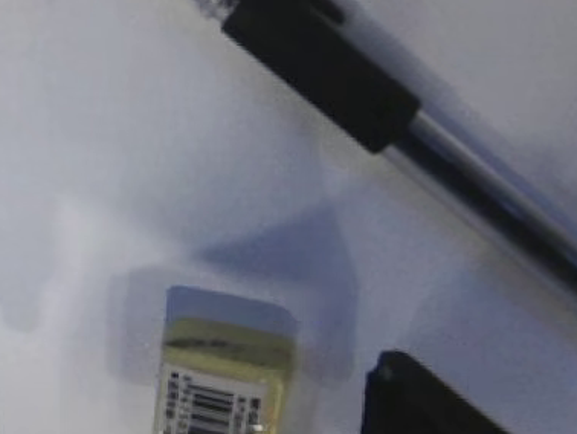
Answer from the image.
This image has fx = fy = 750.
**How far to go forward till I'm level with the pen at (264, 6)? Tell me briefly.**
I'd say 11 mm.

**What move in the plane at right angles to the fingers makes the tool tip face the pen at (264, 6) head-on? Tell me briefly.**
Roughly 14 mm right and 56 mm up.

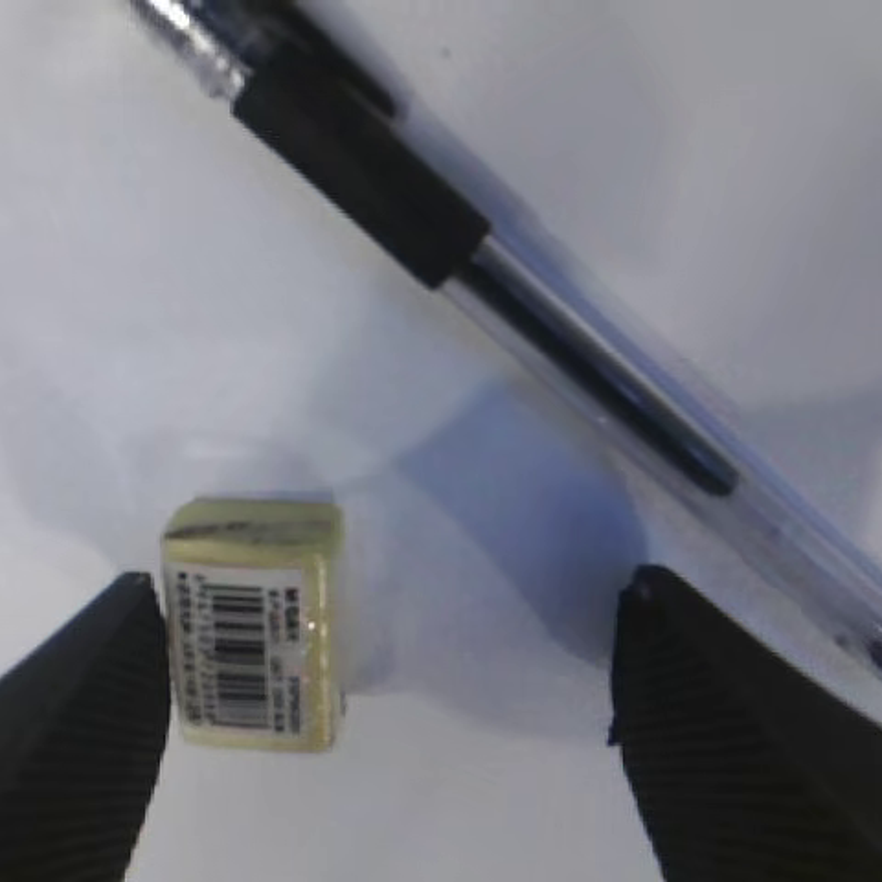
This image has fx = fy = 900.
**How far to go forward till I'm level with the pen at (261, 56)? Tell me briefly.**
I'd say 6 mm.

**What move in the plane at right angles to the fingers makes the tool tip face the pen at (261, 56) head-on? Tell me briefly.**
Roughly 13 mm left and 67 mm up.

